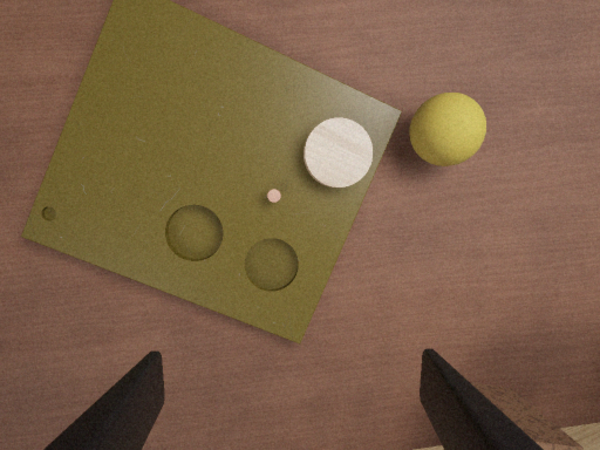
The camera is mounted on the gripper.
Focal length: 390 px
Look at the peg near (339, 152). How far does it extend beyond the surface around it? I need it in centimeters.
0.9 centimeters.
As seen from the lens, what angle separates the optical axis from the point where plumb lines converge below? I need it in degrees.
7°.
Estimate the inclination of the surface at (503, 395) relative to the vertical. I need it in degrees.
0°.
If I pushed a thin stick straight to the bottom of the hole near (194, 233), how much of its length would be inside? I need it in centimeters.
0.7 centimeters.
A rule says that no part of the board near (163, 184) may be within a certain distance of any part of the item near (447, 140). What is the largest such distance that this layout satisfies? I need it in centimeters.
0.7 centimeters.
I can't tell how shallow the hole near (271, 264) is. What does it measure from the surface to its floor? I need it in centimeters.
0.5 centimeters.
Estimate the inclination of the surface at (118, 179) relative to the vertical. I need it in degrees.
90°.
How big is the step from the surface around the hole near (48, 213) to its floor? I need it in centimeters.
0.3 centimeters.
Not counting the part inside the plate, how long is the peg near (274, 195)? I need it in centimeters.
0.8 centimeters.
